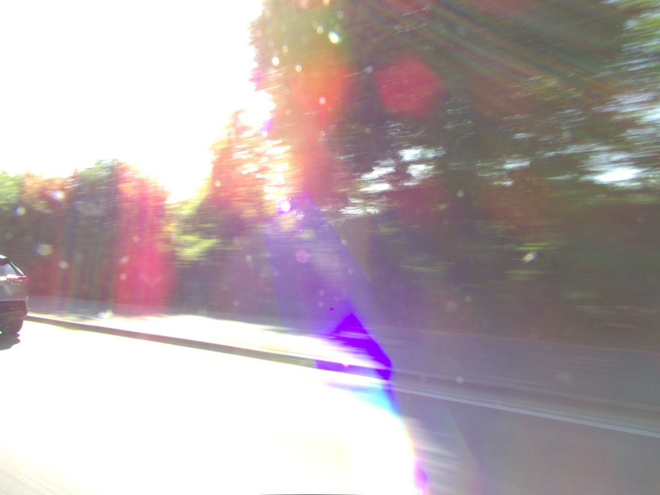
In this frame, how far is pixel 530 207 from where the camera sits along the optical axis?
799 cm

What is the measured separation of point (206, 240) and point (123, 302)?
3.16 metres

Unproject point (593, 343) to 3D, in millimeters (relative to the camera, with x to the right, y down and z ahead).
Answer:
(4225, 1484, 6722)

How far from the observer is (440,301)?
34.0 ft

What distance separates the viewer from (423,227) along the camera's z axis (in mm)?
8852

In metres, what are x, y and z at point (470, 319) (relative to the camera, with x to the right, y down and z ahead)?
(2.67, 1.32, 7.83)

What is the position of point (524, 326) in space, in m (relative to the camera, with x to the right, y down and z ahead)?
(3.42, 1.35, 7.29)

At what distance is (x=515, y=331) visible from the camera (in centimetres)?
739

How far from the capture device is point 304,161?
969 centimetres

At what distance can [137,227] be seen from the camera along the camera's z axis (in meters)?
13.3

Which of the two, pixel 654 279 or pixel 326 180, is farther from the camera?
pixel 326 180

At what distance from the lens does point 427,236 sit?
9420 mm

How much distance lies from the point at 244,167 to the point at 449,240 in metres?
10.4

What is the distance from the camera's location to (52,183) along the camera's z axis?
1450 cm

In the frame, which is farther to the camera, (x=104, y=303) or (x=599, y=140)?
(x=104, y=303)

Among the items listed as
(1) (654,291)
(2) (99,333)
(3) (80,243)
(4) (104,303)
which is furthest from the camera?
(3) (80,243)

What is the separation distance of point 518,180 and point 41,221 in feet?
56.6

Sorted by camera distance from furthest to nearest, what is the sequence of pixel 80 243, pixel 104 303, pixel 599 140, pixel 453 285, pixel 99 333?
pixel 80 243 → pixel 104 303 → pixel 453 285 → pixel 99 333 → pixel 599 140

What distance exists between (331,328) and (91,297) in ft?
32.1

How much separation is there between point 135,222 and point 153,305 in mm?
3308

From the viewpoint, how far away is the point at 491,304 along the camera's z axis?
30.5 feet

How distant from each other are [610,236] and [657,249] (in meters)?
1.37
